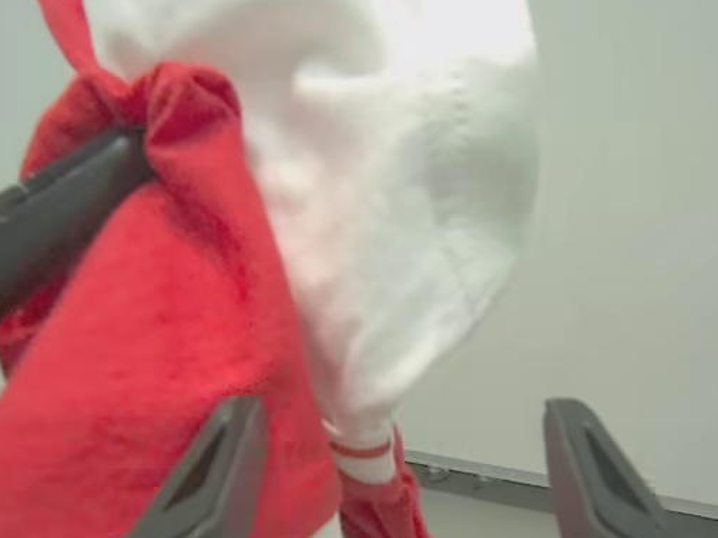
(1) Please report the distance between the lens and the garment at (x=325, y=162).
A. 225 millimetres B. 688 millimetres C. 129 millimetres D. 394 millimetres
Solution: C
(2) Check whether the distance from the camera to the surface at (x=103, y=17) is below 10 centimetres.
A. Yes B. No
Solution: B
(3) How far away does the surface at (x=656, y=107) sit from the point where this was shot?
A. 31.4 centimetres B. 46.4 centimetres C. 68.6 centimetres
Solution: C
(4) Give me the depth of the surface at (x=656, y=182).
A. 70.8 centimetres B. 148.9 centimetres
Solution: A
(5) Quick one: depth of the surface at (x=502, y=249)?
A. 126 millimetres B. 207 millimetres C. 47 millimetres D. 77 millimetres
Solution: A
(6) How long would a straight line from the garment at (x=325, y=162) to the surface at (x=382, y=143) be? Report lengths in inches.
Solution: 0.5 inches
